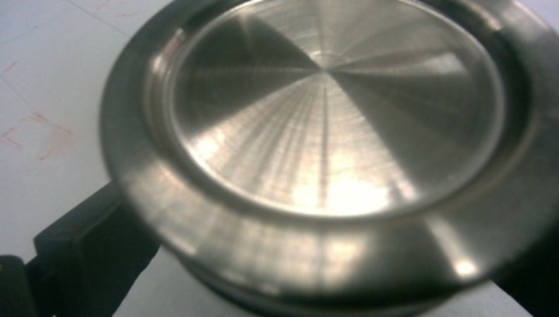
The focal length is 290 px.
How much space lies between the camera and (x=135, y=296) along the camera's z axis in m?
0.127

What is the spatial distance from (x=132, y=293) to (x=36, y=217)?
76mm

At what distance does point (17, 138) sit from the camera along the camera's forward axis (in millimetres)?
187

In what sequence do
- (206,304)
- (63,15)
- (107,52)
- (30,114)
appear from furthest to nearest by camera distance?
1. (63,15)
2. (107,52)
3. (30,114)
4. (206,304)

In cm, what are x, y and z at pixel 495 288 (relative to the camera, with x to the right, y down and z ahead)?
(9.1, 5.4, 11.9)

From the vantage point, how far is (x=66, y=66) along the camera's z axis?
22.6 cm

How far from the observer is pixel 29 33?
0.844 ft

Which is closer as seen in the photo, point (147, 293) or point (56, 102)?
point (147, 293)

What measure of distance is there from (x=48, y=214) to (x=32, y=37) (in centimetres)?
19.5

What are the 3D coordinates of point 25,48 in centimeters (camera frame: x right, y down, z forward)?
(-21.7, -9.5, 24.4)

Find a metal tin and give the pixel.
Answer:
[328, 151]

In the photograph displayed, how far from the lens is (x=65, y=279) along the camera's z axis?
62mm

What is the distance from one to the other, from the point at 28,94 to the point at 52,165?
8.1 centimetres

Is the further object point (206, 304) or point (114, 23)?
point (114, 23)

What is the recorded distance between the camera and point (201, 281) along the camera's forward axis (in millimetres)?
128

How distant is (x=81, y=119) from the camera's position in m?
0.192

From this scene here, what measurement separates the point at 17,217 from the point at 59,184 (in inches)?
0.98

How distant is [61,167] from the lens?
0.171 m
